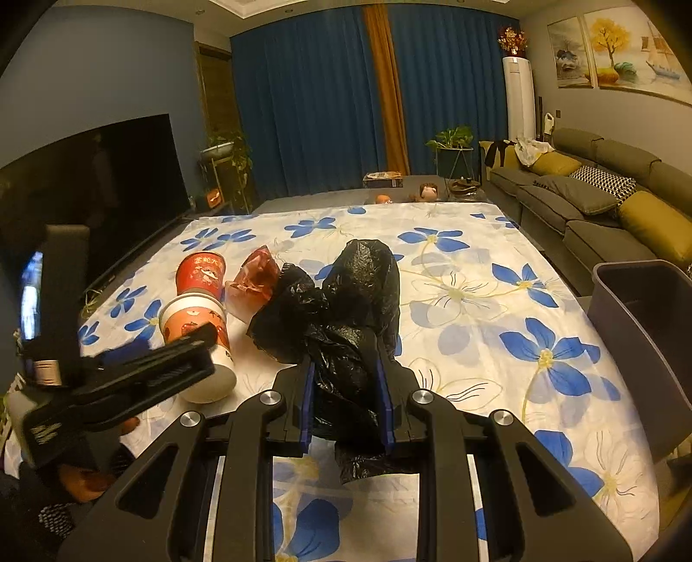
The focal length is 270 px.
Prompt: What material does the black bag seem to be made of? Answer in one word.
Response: Plastic

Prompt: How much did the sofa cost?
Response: Can't tell from the photo

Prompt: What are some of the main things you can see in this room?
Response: Table, paper cups, bag, bin, sofa, television, curtains

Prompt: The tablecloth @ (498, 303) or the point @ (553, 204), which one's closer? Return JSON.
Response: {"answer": "tablecloth"}

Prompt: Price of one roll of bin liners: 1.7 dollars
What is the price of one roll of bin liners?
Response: 1.7 dollars

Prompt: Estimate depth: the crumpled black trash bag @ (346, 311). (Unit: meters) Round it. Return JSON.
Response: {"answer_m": 0.1}

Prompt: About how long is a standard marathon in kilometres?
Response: About 42 kilometres

